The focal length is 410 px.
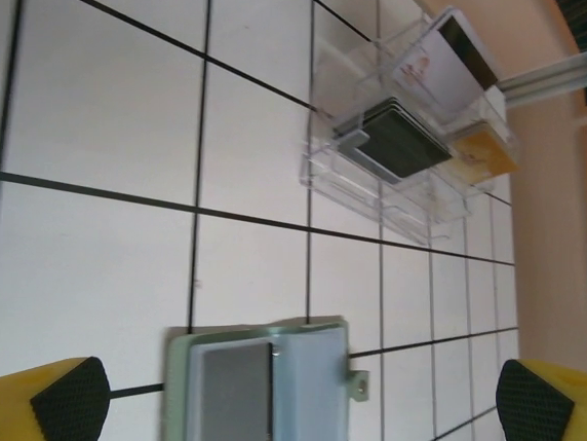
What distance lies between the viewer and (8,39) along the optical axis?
7.29 inches

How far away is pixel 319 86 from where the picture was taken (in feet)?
1.120

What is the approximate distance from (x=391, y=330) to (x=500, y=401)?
0.974 ft

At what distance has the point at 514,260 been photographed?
677 mm

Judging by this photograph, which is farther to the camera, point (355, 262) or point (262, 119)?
point (355, 262)

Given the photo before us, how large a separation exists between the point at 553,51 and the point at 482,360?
0.497 meters

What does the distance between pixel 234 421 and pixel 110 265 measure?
0.377 ft

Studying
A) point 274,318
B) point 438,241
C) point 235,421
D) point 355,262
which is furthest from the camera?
point 438,241

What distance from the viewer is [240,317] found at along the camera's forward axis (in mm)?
259

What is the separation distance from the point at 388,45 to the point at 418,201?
16.9 cm

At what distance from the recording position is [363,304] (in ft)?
1.162

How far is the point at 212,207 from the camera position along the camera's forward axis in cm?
25.3

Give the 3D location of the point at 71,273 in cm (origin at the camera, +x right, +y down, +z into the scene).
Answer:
(-10.6, 2.5, 19.2)

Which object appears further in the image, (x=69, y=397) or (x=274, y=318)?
(x=274, y=318)

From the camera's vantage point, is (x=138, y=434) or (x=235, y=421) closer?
(x=138, y=434)

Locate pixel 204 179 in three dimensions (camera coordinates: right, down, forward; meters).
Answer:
(-0.055, -0.025, 0.251)

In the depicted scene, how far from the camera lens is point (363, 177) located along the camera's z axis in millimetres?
371

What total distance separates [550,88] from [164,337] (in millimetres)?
764

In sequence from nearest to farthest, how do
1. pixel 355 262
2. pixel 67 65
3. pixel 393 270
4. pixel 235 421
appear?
pixel 67 65 < pixel 235 421 < pixel 355 262 < pixel 393 270

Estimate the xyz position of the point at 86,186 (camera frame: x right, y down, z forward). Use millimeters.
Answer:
(-103, -17, 202)

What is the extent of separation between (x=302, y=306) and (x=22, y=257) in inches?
7.14

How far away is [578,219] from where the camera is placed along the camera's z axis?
65.7 centimetres

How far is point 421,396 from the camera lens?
40.8 centimetres
